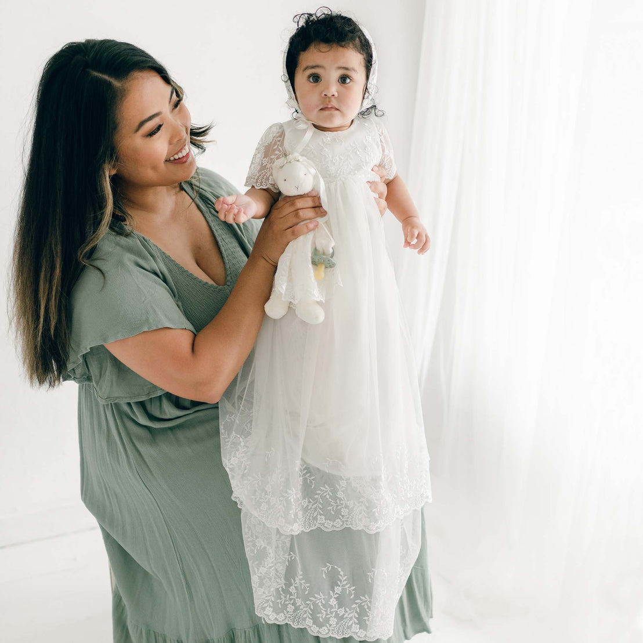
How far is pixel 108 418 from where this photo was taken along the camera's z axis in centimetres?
132

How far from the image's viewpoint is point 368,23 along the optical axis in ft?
8.22

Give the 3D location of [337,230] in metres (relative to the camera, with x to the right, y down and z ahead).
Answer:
(0.03, -0.17, 1.19)

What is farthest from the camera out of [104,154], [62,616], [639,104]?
[62,616]

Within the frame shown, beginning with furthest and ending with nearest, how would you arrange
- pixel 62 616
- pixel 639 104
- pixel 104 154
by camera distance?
pixel 62 616
pixel 639 104
pixel 104 154

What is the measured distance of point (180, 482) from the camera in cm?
130

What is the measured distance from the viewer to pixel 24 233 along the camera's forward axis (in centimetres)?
123

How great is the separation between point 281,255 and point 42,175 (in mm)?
477

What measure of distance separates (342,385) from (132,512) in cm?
58

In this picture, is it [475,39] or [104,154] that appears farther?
[475,39]

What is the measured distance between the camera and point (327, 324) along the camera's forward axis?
1145 mm

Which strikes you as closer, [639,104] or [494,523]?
[639,104]

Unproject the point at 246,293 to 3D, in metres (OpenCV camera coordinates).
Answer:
(-0.14, -0.05, 1.19)

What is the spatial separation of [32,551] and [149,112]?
178 cm

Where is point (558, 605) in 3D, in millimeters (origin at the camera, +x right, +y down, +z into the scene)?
(666, 798, 1779)

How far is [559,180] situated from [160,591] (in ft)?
4.81

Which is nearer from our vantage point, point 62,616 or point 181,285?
point 181,285

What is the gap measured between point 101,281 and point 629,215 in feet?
3.97

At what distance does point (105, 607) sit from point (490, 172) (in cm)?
188

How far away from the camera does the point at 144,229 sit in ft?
4.37

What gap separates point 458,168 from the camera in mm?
2258

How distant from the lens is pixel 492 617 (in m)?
1.88

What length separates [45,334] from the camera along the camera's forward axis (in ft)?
3.97
